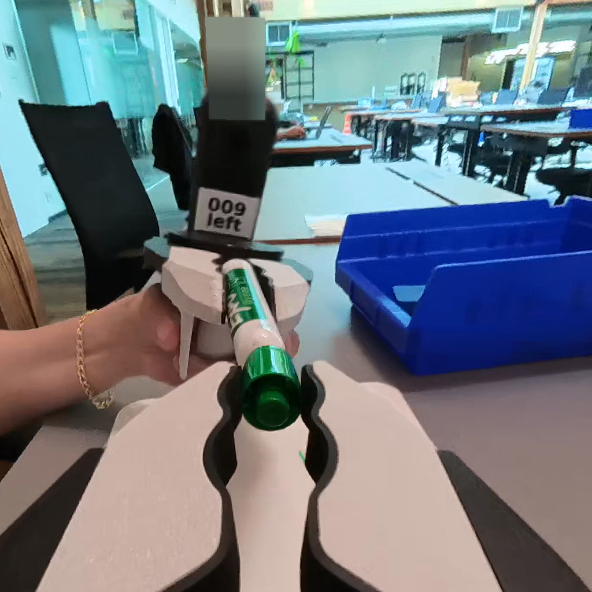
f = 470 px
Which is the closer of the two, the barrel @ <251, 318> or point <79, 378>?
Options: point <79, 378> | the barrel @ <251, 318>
the barrel @ <251, 318>
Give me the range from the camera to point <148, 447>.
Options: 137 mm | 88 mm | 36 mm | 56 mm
88 mm
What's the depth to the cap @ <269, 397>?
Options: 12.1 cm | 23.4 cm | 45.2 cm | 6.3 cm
12.1 cm
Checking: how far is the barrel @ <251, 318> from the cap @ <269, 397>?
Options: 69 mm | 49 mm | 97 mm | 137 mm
49 mm
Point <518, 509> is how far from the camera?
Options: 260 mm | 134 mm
260 mm
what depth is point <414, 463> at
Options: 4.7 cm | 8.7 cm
8.7 cm
